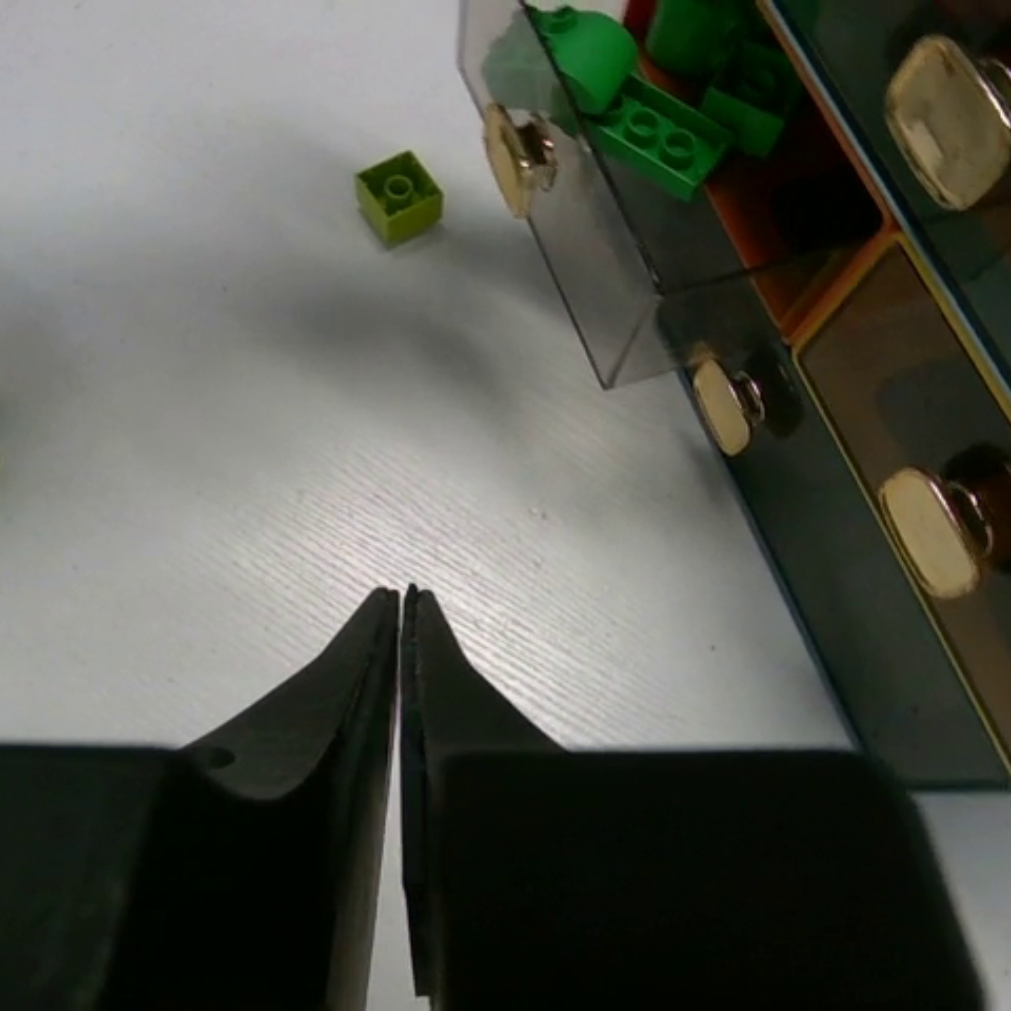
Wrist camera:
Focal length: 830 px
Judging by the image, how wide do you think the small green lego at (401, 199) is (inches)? From the image, the width of the small green lego at (401, 199) is estimated at 1.4 inches.
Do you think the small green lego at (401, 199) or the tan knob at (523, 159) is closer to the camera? Looking at the small green lego at (401, 199) and the tan knob at (523, 159), the camera sits closer to the tan knob.
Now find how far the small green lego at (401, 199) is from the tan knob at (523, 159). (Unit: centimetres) The Euclidean distance from the tan knob at (523, 159) to the small green lego at (401, 199) measures 13.6 centimetres.
